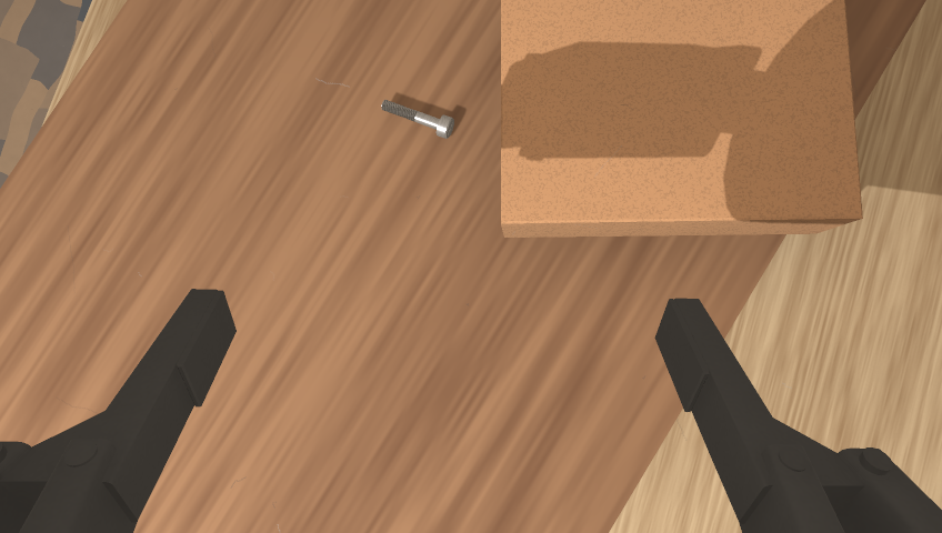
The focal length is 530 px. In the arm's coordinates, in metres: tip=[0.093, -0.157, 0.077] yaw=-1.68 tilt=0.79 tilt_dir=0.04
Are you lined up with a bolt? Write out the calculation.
Bolt: pixel (421, 118)
Going straight down, the gripper lands at: (483, 320)
Offset right in the image ≈ -0.028 m
Offset up in the image ≈ 0.088 m
Image right, in the arm's axes = (cos(yaw), sin(yaw)) = (cos(-1.68), sin(-1.68)) = (-0.109, -0.994)
Image up, in the arm's axes = (-sin(yaw), cos(yaw)) = (0.994, -0.109)
Move = offset right × image right + offset up × image up = -0.028 × (-0.109, -0.994) + 0.088 × (0.994, -0.109) = (0.091, 0.018) m
New position = tip + move = (0.093, -0.157) + (0.091, 0.018) = (0.184, -0.139) m
Distance to move = √(0.091² + 0.018²) = 0.093 m
Lined up (within 0.02 m)? 0.093 ≥ 0.02, so no
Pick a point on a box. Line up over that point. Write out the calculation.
Box: pixel (677, 118)
Going straight down, the gripper lands at: (483, 320)
Offset right in the image ≈ 0.074 m
Offset up in the image ≈ 0.076 m
Image right, in the arm's axes = (cos(yaw), sin(yaw)) = (cos(-1.68), sin(-1.68)) = (-0.109, -0.994)
Image up, in the arm's axes = (-sin(yaw), cos(yaw)) = (0.994, -0.109)
Move = offset right × image right + offset up × image up = 0.074 × (-0.109, -0.994) + 0.076 × (0.994, -0.109) = (0.067, -0.082) m
New position = tip + move = (0.093, -0.157) + (0.067, -0.082) = (0.160, -0.239) m
Distance to move = √(0.067² + (-0.082)²) = 0.106 m
Lined up before the move (within 0.02 m)? 0.106 ≥ 0.02, so no
